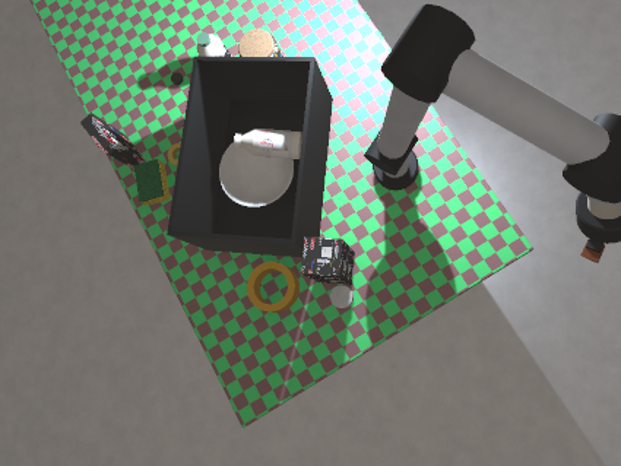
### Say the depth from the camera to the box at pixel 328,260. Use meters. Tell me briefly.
Roughly 1.16 m.

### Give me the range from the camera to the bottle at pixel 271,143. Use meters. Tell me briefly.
It's about 1.28 m away.

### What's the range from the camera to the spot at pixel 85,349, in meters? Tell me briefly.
Somewhere near 2.43 m.

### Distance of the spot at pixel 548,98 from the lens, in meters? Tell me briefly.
The camera is 0.69 m from the spot at pixel 548,98.

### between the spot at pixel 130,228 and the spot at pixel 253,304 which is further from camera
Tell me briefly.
The spot at pixel 130,228, I'd say.

